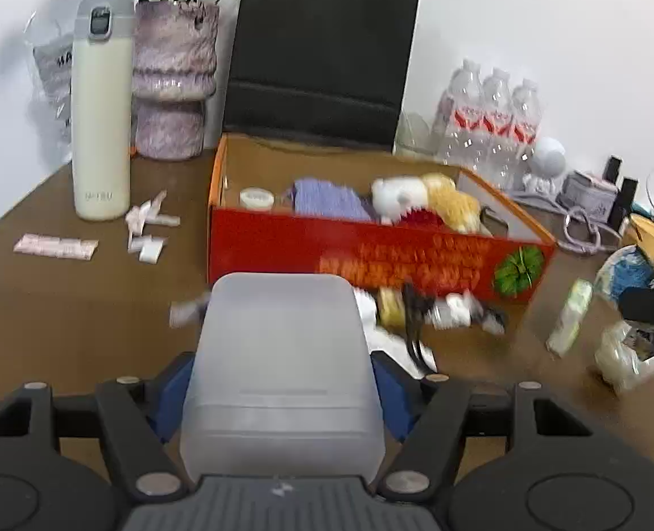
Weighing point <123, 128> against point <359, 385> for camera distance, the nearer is point <359, 385>.
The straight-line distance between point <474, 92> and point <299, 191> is 40 cm.
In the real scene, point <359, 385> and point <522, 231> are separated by 38 cm, point to point.
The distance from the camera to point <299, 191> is 51 cm.
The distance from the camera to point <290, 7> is 51 cm.
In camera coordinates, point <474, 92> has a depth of 67 cm.
